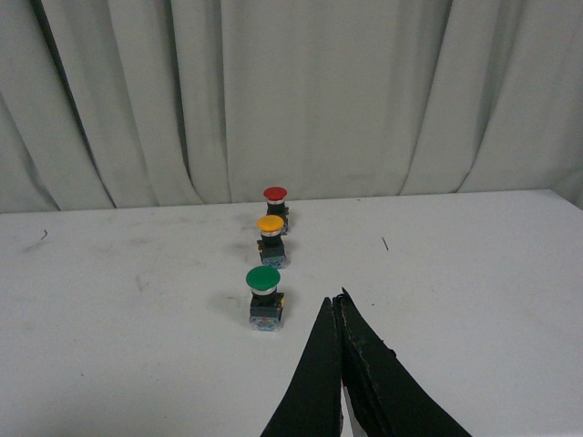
Is it the point at [226, 169] or the point at [483, 336] that's farther from the camera?
Answer:
The point at [226, 169]
What's the z-distance of the point at [313, 249] from the camera?
Answer:
About 57.4 cm
Need depth of the green-capped switch at [262, 294] from the camera.
Answer:
About 39.7 cm
Measure how much further back the point at [475, 26] is relative to the point at [199, 376].
Answer:
About 15.8 cm
whether the point at [488, 121] is farther from the viewer than the point at [63, 399]
Reply YES or NO.
Answer:
YES
